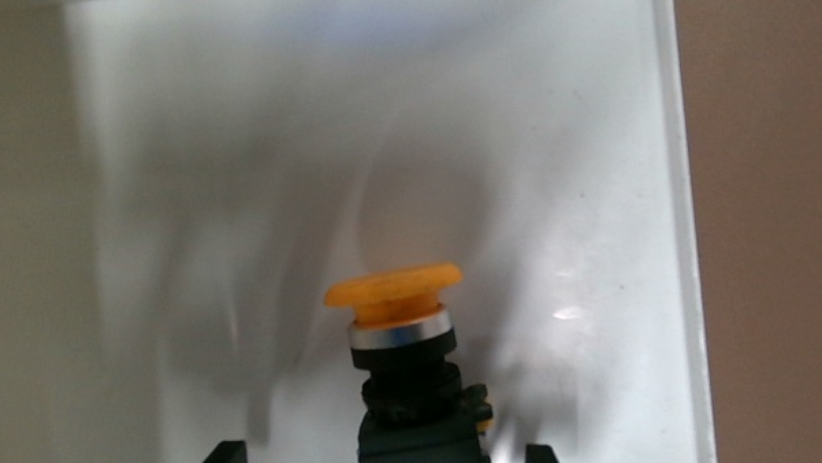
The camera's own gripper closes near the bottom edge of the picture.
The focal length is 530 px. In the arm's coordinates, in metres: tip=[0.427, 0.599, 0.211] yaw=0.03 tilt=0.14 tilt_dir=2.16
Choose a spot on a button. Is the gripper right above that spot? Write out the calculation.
Button: pixel (411, 418)
Going straight down, the gripper lands at: (391, 462)
Error right in the image ≈ 0.009 m
Error up in the image ≈ 0.020 m
Image right, in the arm's axes = (cos(yaw), sin(yaw)) = (cos(0.03), sin(0.03)) = (1.000, 0.030)
Image up, in the arm's axes = (-sin(yaw), cos(yaw)) = (-0.030, 1.000)
Move = error right × image right + error up × image up = 0.009 × (1.000, 0.030) + 0.020 × (-0.030, 1.000) = (0.008, 0.020) m
Goal = tip + move = (0.427, 0.599) + (0.008, 0.020) = (0.435, 0.619) m
Length of the move = √(0.008² + 0.020²) = 0.022 m
Lined up (within 0.02 m)? 0.022 ≥ 0.02, so no
